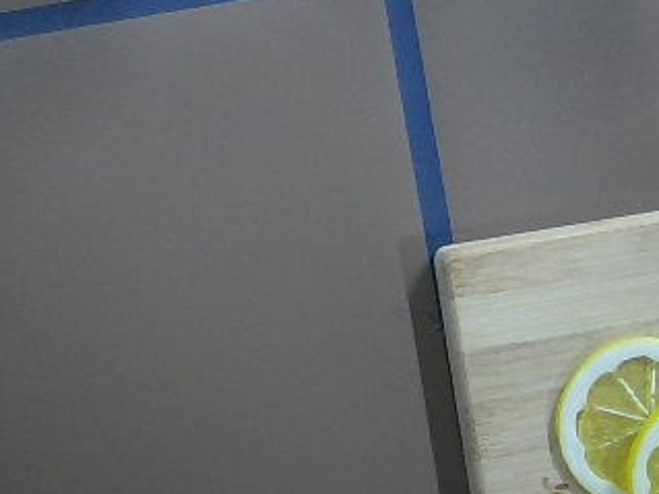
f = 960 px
The distance between the lens and point (273, 249) is 13.7 inches.
Looking through the camera, point (529, 387) is about 13.6 inches away.
The direct distance between point (277, 397) and point (529, 387) works out to 3.5 inches.
The range from the camera to point (56, 360) is 13.6 inches.
The scene depth at point (556, 449) is 13.6 inches.
In the real scene, point (298, 201) and point (273, 249) are separated by 0.8 inches, point to point.
The photo places point (478, 133) at a depth of 13.8 inches.
